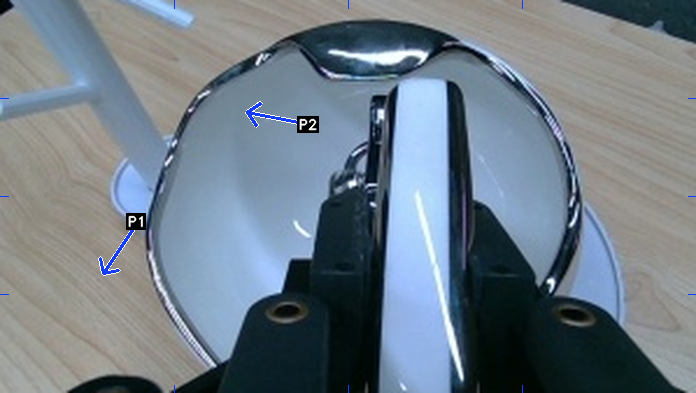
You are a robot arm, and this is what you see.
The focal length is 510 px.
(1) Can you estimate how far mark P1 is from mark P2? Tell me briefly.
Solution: The distance is about 13.4 cm.
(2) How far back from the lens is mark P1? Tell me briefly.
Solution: Roughly 25.9 cm.
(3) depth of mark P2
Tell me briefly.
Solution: Its depth is about 18.5 cm.
